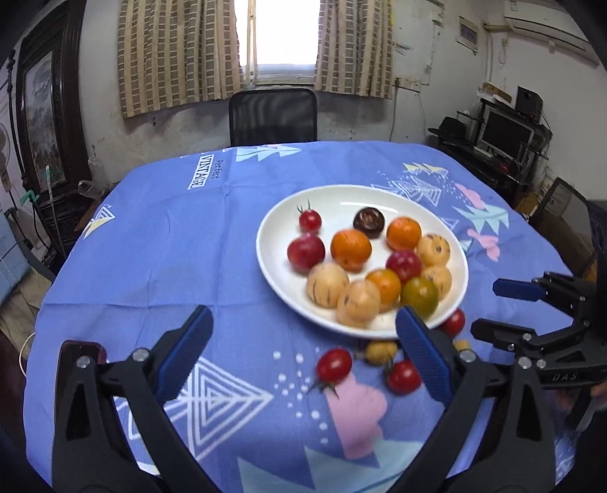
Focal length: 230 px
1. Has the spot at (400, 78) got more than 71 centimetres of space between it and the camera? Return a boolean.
True
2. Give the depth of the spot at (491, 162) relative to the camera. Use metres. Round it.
0.96 metres
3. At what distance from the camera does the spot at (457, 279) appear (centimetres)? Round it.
22 centimetres
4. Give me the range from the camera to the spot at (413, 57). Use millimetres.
1034 millimetres
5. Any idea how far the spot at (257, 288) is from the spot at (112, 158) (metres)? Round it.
1.49 metres
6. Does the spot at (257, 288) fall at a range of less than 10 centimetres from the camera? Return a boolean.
False
